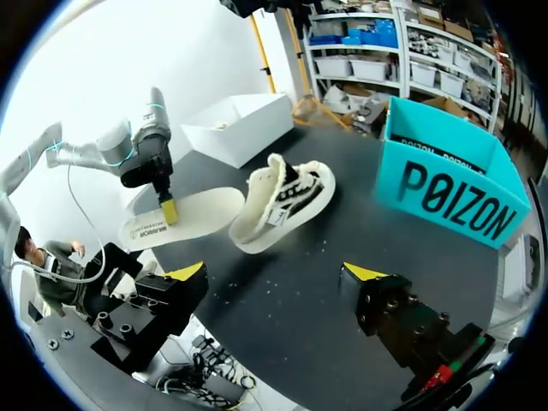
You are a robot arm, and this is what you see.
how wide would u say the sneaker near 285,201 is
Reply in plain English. It measures about 14.1 centimetres.
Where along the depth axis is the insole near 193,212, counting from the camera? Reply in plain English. I'd say 28.8 centimetres.
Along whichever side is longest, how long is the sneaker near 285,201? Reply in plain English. I make the sneaker near 285,201 about 23.6 centimetres.
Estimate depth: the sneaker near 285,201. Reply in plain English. Its depth is about 32.2 centimetres.
